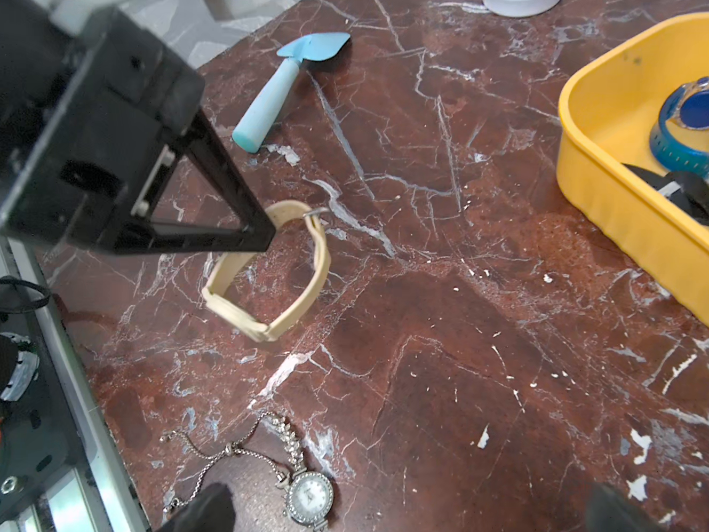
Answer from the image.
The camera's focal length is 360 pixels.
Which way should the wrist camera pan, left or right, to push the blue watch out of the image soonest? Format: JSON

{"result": "left"}

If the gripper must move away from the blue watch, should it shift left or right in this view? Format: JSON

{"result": "left"}

